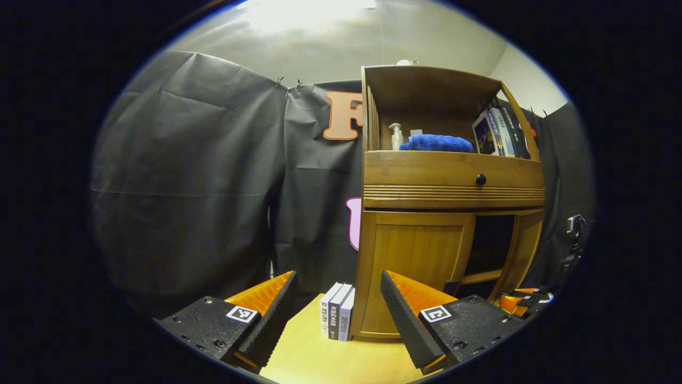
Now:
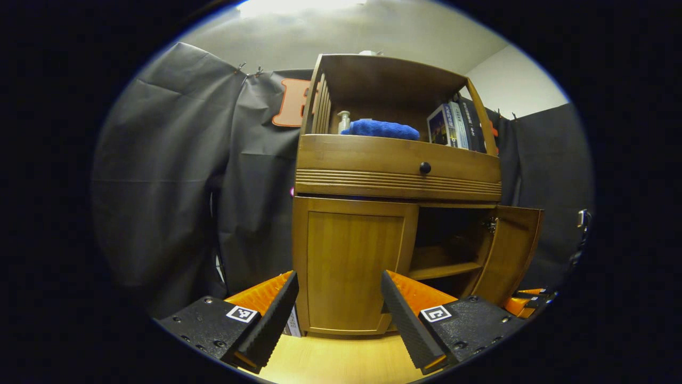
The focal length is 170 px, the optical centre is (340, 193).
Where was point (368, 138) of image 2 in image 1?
[428, 153]
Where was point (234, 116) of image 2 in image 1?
[285, 130]
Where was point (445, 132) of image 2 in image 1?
[492, 139]
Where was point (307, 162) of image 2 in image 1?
[374, 179]
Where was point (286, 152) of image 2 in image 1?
[340, 165]
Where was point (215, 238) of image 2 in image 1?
[271, 249]
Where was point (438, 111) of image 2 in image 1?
[481, 117]
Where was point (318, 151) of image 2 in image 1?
[383, 167]
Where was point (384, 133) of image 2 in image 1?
[441, 147]
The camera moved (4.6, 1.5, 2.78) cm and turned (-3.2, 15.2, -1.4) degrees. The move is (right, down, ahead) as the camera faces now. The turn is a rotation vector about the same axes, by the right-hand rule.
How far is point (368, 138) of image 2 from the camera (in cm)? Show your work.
In image 1: (428, 153)
Lens distortion: too large to triangulate
Depth by eye ≈ 34.4 cm
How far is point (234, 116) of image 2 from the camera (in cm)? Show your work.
In image 1: (285, 130)
Lens distortion: too large to triangulate
Depth by eye ≈ 59.7 cm
